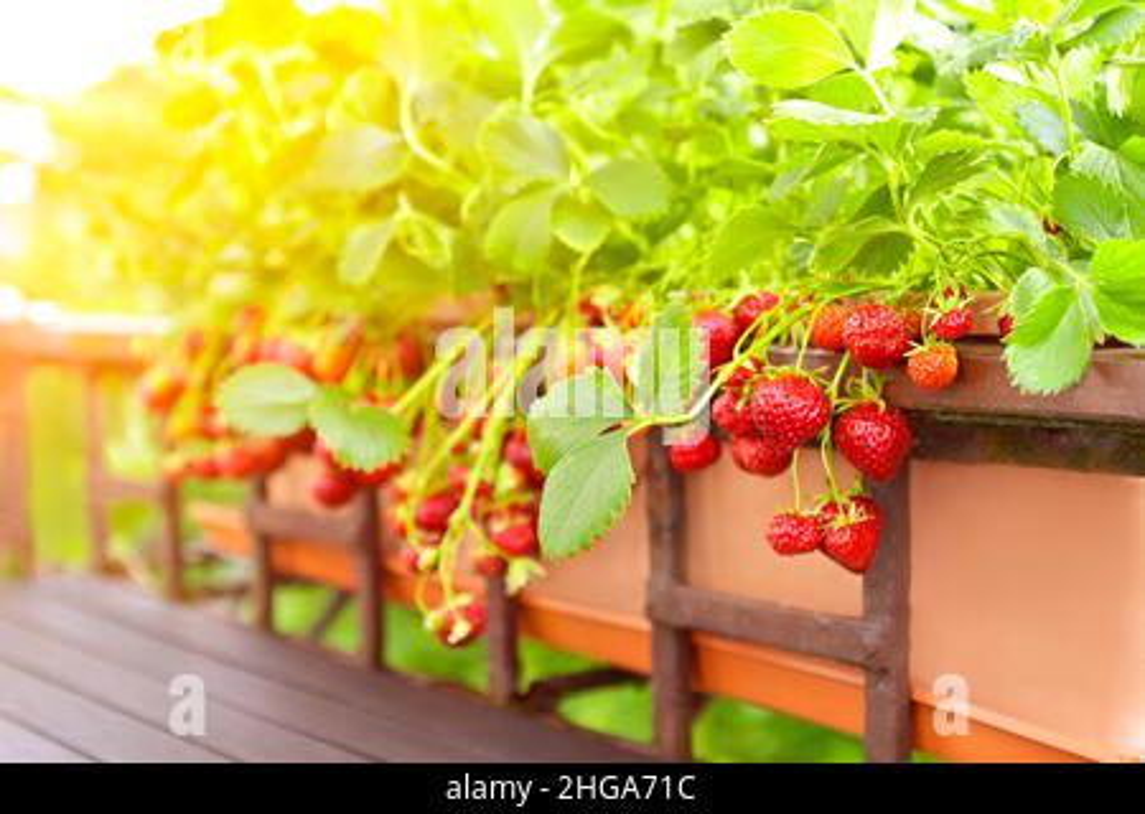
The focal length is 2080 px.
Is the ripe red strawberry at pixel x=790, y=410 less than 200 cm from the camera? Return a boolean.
True
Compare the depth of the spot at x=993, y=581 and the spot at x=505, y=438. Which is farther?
The spot at x=505, y=438
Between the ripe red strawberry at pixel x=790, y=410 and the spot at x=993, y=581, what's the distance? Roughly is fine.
13 cm
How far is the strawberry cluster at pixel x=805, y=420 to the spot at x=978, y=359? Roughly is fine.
7 cm
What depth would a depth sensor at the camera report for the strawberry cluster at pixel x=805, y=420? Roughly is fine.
78 cm
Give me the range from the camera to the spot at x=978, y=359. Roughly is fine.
78 cm
